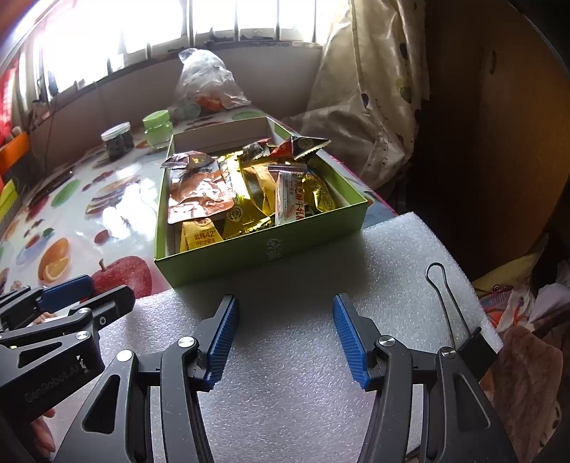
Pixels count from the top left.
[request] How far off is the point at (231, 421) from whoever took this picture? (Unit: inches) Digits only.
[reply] 3.2
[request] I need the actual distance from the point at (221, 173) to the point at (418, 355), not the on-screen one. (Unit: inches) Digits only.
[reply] 8.2
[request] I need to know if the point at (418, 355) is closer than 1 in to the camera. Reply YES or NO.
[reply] NO
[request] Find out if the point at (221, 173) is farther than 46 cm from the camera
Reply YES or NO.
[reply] NO
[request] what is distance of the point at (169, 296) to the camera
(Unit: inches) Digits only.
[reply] 5.1
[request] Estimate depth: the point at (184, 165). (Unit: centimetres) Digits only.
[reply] 18.4
